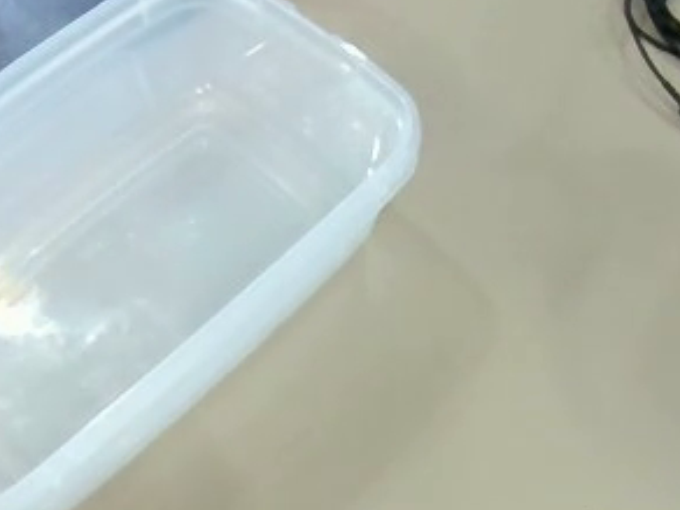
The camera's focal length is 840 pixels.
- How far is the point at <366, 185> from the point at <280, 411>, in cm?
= 15
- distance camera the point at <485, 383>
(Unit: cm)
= 52
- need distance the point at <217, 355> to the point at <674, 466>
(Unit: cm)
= 29
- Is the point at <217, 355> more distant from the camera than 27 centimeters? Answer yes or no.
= Yes
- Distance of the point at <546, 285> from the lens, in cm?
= 55
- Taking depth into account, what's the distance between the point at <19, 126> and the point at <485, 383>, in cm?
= 33
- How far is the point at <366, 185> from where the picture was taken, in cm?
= 44
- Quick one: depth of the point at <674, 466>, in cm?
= 49
